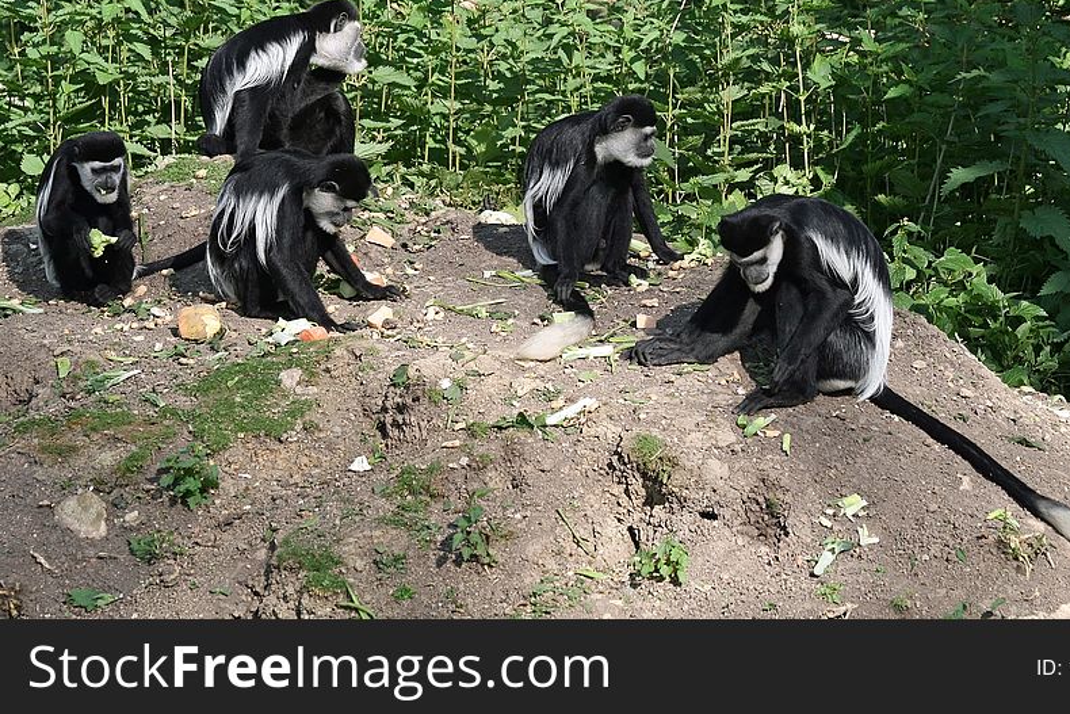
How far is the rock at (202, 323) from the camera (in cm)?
532.8
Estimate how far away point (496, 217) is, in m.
6.836
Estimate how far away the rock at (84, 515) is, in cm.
436.7
